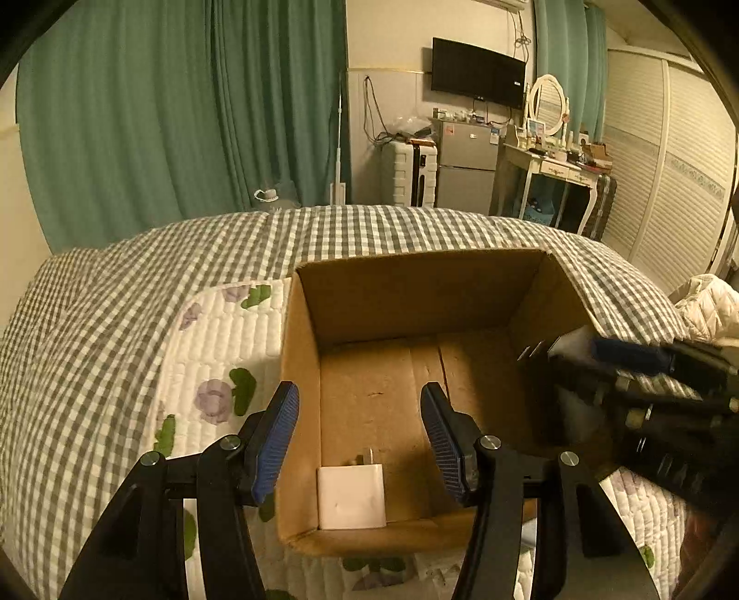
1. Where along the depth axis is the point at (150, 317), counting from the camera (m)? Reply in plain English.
The camera is separated from the point at (150, 317) by 0.278 m.
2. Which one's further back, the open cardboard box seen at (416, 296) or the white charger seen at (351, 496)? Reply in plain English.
Comparing the open cardboard box seen at (416, 296) with the white charger seen at (351, 496), the object at greater depth is the open cardboard box.
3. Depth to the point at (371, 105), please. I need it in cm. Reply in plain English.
The camera sees the point at (371, 105) at a depth of 153.6 cm.
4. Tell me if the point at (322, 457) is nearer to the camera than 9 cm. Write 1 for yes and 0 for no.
0
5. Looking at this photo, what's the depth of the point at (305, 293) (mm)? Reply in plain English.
The point at (305, 293) sits 214 mm from the camera.
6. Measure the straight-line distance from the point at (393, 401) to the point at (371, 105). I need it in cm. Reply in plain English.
The estimated distance from the point at (371, 105) to the point at (393, 401) is 197.5 cm.
